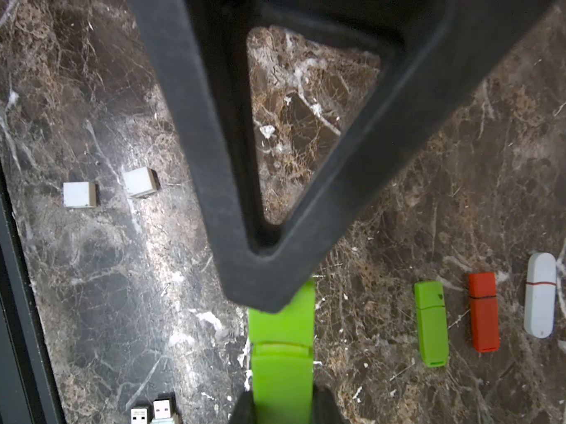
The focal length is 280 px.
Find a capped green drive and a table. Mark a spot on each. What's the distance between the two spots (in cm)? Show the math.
Capped green drive: at (431, 323), depth ≈ 20.4 cm
Table: at (448, 149), depth ≈ 21.0 cm
Difference in the image plane ≈ 12.2 cm
Depth difference = 21.0 - 20.4 = 0.6 cm
Straight-line distance = √(difference in the image plane² + depth difference²) = √(12.2² + 0.6²) = 12.2 cm
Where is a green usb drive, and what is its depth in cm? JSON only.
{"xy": [283, 387], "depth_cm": 8.3}
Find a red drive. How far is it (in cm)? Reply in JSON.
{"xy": [483, 310], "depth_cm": 20.6}
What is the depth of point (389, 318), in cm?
21.2
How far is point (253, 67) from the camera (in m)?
0.20
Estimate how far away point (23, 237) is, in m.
0.20
